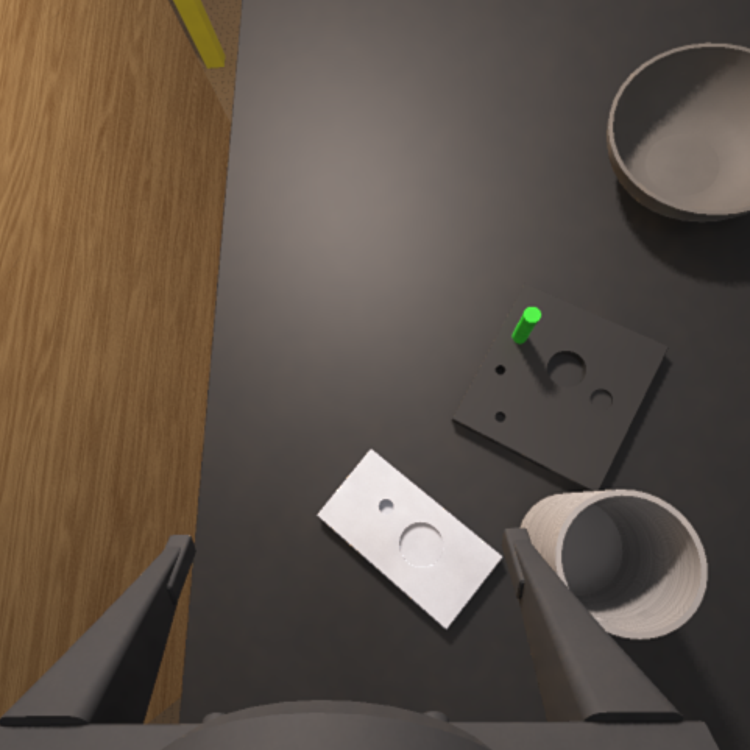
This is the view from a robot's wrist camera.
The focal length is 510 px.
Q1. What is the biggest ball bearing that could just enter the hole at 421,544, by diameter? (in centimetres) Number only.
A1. 3.3

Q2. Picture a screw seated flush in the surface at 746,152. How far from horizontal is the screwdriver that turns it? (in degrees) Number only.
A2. 54

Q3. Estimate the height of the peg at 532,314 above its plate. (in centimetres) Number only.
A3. 4.8

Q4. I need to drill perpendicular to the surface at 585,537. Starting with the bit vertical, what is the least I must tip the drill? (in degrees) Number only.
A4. 0

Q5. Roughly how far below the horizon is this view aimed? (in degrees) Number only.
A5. 75

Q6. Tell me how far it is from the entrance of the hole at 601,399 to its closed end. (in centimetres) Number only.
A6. 0.4

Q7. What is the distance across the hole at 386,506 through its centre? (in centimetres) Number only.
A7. 1.2

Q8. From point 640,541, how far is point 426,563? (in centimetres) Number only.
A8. 14.4

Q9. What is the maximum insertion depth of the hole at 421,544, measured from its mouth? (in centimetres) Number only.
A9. 0.4

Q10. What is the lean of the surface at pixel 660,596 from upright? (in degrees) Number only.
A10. 0

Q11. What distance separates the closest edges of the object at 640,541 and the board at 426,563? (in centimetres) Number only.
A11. 1.4

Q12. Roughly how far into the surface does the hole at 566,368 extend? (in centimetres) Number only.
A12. 1.0

